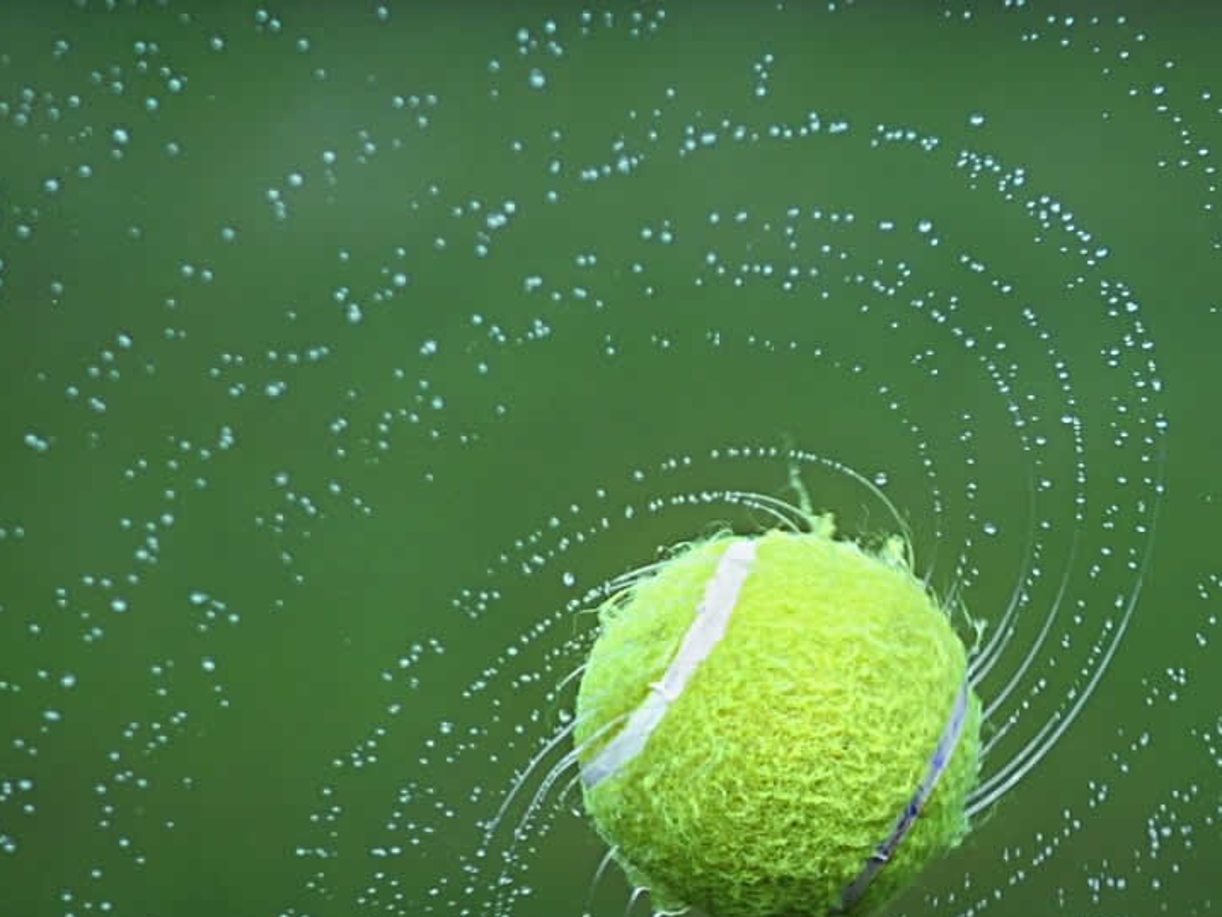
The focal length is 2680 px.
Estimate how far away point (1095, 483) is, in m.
0.55
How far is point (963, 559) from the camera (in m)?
0.54
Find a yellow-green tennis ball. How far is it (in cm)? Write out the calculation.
Position in the image: (778, 732)
Edges: (582, 762), (975, 696)
Apparent size = sqrt((975 - 582)^2 + (762 - 696)^2) = 399 px
True size ≈ 6.7 cm
Distance = focal length * true size / apparent size = 2680 * 6.7 / 399 = 45.0 cm
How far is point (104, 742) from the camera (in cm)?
53.1
